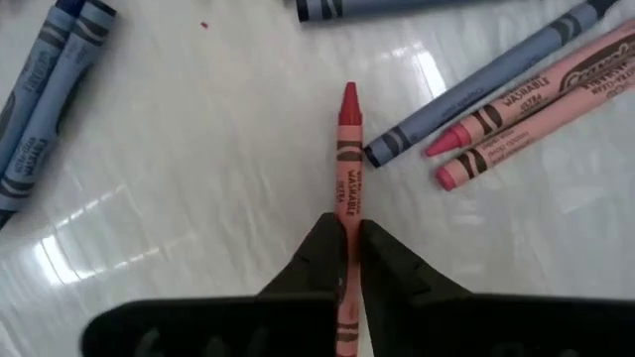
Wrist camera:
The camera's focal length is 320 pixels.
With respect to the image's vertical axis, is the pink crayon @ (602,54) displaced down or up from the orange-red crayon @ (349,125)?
Up.

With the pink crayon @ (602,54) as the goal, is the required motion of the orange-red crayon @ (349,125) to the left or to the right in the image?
Right.

